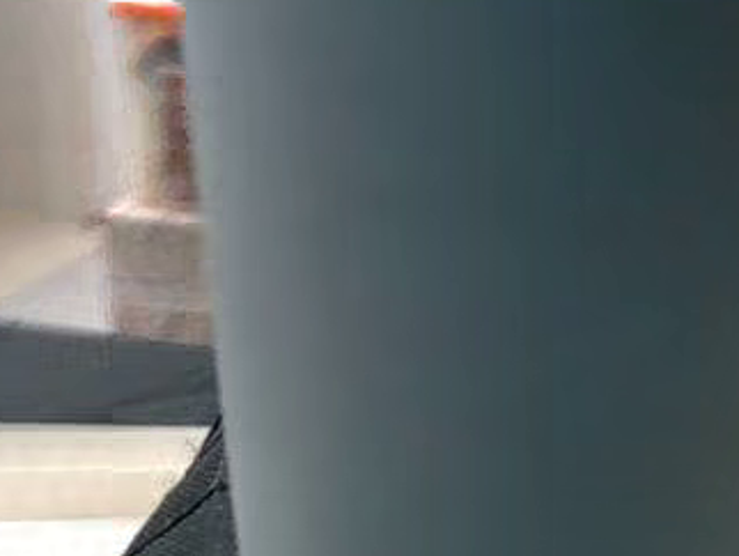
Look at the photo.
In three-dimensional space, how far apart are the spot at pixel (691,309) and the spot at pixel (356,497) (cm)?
About 2.2 centimetres.
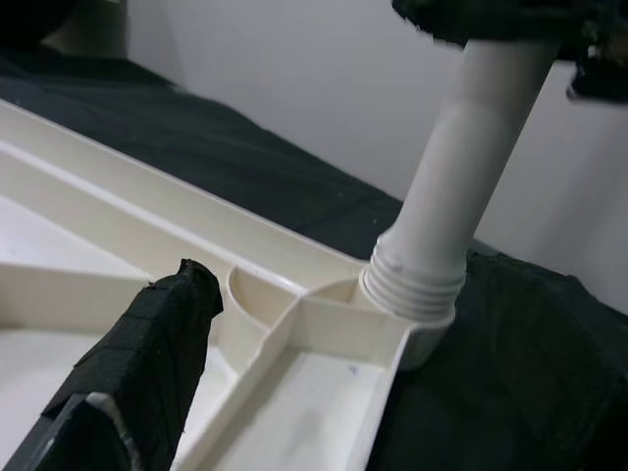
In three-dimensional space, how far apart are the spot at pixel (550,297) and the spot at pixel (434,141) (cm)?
About 14.1 centimetres.
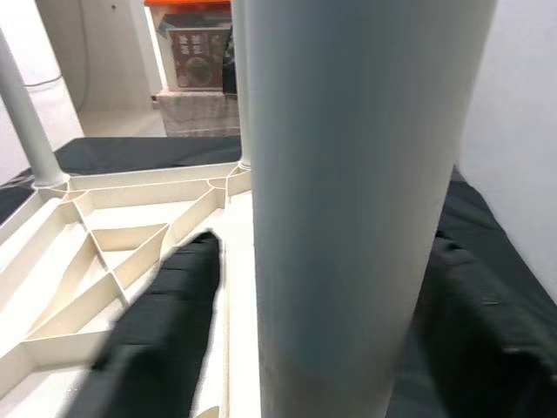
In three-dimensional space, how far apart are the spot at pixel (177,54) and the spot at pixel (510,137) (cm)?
About 90.9 centimetres.
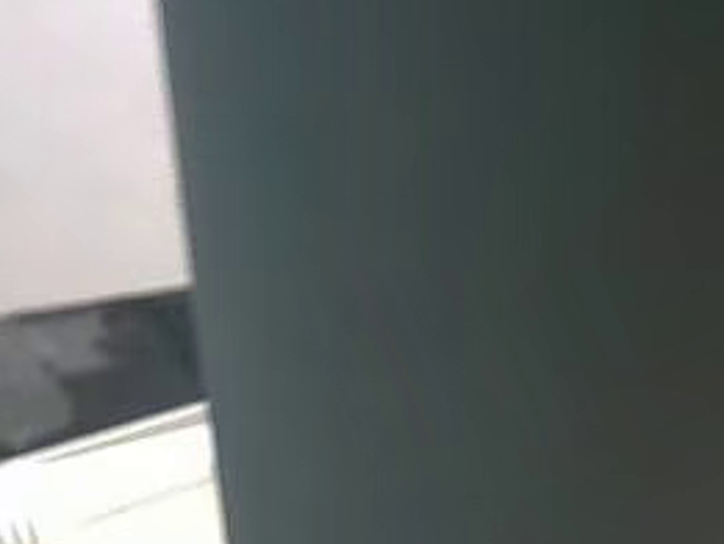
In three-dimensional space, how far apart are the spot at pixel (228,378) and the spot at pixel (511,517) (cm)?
About 1.5 centimetres.
